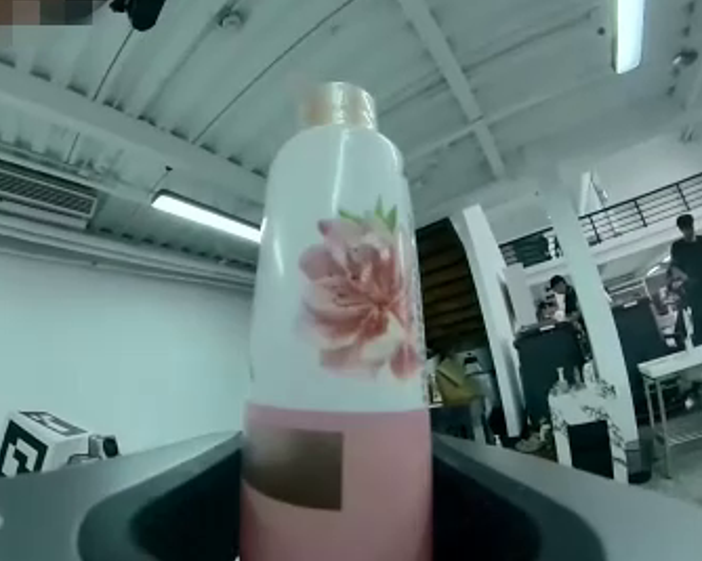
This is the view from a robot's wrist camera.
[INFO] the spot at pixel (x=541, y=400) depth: 2.47 m
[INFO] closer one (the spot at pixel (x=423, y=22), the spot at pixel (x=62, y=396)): The spot at pixel (x=423, y=22)
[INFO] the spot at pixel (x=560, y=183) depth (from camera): 2.51 m
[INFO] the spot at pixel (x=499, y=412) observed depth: 2.76 m
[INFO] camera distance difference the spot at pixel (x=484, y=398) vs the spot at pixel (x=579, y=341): 0.40 m
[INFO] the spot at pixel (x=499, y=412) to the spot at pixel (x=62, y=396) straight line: 4.01 m
